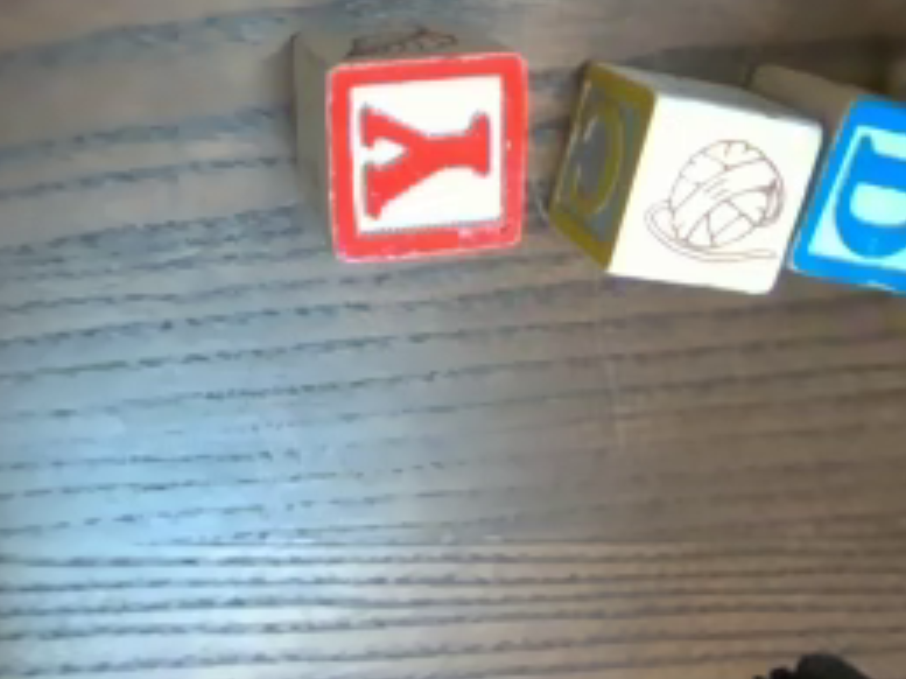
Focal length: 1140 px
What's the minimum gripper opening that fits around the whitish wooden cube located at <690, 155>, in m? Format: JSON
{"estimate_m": 0.039}
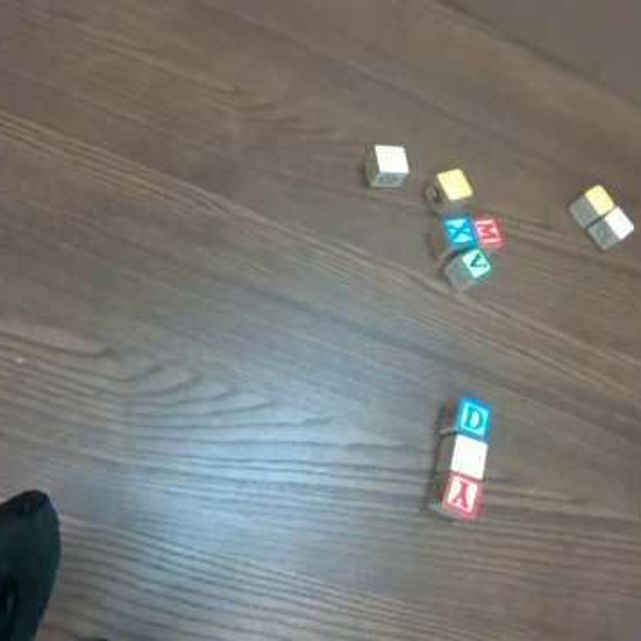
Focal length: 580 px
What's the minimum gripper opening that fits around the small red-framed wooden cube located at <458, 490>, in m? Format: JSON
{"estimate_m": 0.040}
